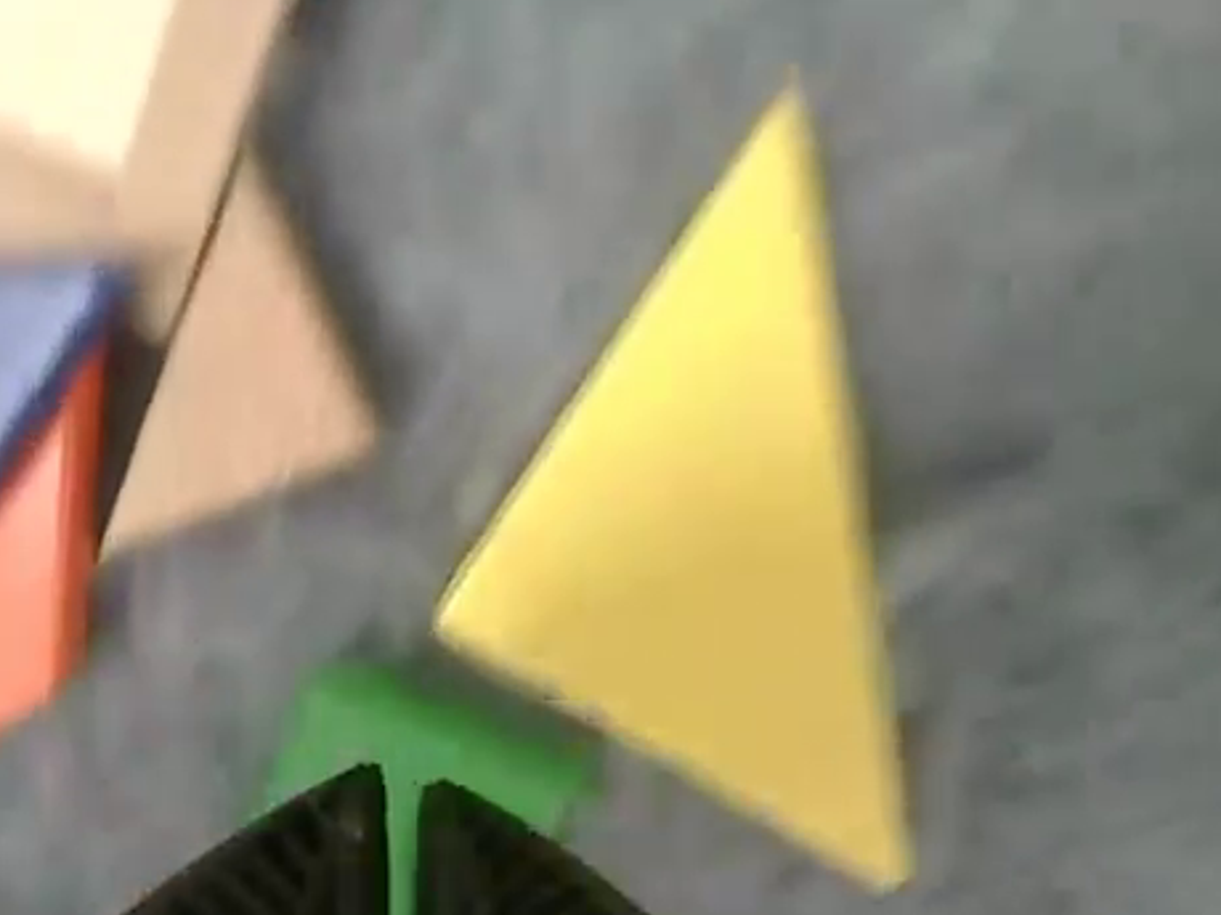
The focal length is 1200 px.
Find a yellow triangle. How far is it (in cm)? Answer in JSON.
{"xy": [667, 576], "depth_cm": 14.0}
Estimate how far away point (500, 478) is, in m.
0.14
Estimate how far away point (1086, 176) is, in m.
0.12
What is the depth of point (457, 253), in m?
0.13
